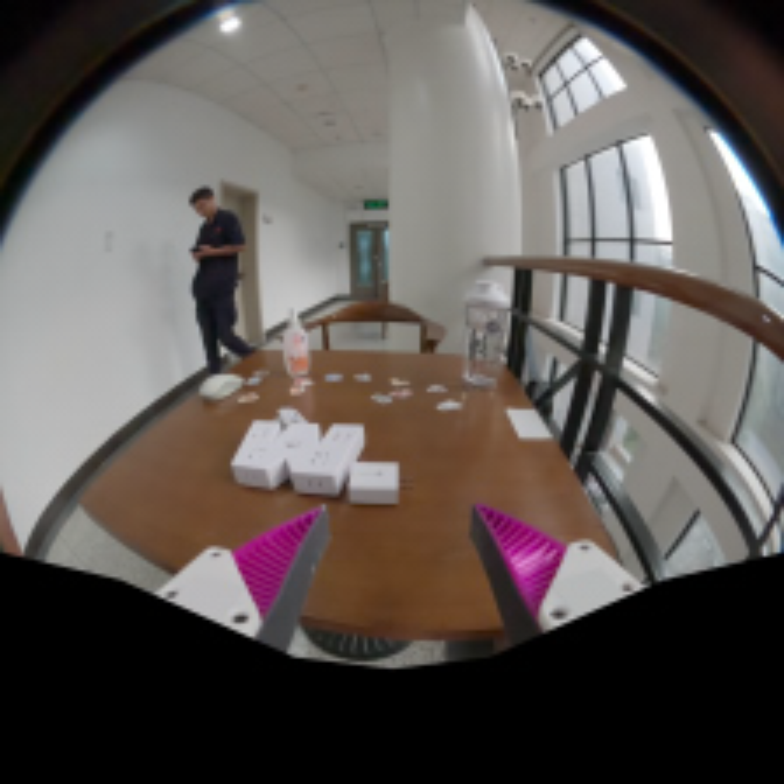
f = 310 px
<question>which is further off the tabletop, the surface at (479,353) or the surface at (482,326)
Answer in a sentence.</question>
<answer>It's the surface at (482,326).</answer>
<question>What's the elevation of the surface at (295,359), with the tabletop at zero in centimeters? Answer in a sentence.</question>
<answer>Its height is 4.5 cm.</answer>
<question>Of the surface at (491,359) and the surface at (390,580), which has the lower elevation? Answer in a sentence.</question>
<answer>The surface at (390,580) is lower.</answer>
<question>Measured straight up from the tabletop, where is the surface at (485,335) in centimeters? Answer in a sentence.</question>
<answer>Its height is 11.7 cm.</answer>
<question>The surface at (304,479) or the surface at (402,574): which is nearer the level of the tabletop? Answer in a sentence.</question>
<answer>The surface at (402,574) is lower.</answer>
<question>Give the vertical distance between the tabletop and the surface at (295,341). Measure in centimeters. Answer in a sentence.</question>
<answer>Its height is 8.5 cm.</answer>
